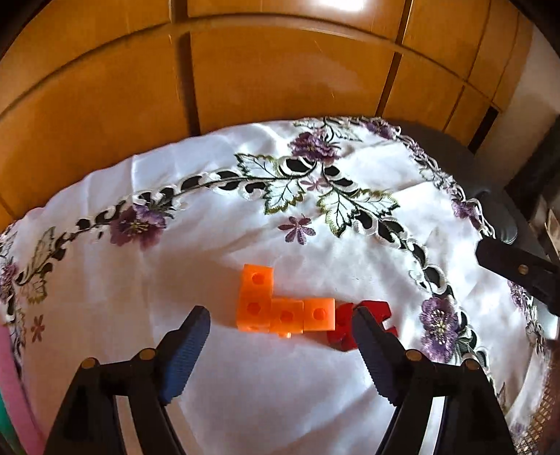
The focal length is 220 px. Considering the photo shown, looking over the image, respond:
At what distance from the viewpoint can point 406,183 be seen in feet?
0.797

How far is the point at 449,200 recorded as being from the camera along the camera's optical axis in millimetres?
239

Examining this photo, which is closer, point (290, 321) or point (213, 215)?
point (290, 321)

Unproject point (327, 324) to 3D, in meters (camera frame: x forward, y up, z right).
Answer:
(0.123, -0.058, 0.029)

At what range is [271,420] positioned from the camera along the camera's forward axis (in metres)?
0.097

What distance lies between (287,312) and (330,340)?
38mm

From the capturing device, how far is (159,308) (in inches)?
5.18

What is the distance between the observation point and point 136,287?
0.138m

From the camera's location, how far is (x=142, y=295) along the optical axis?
0.135 metres

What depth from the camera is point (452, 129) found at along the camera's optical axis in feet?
1.897

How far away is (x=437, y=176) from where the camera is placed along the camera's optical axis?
26.9cm

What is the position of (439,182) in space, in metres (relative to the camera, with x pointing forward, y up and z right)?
(0.261, 0.072, 0.229)

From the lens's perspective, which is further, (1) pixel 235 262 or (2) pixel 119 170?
(2) pixel 119 170

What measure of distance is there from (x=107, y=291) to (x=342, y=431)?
7.75 inches

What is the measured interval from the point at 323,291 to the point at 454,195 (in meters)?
0.259

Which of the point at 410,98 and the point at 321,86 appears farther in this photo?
the point at 410,98

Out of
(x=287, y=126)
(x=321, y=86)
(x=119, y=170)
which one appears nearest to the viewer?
(x=119, y=170)

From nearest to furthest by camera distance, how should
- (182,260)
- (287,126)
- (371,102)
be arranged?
(182,260) < (287,126) < (371,102)

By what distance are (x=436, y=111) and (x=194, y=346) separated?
75.1 centimetres

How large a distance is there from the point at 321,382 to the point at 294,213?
13.6 cm

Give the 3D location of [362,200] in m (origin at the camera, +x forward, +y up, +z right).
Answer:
(0.214, 0.028, 0.083)

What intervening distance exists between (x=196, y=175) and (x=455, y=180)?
376 mm

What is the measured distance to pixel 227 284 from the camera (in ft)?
0.492
